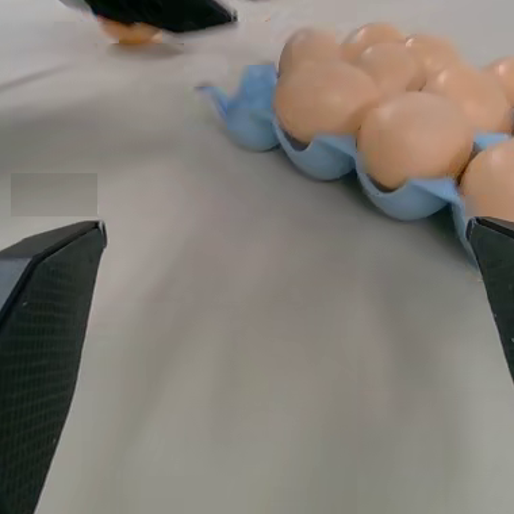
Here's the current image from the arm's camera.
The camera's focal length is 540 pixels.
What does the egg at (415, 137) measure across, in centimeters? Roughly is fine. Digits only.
5

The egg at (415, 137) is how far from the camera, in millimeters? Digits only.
211

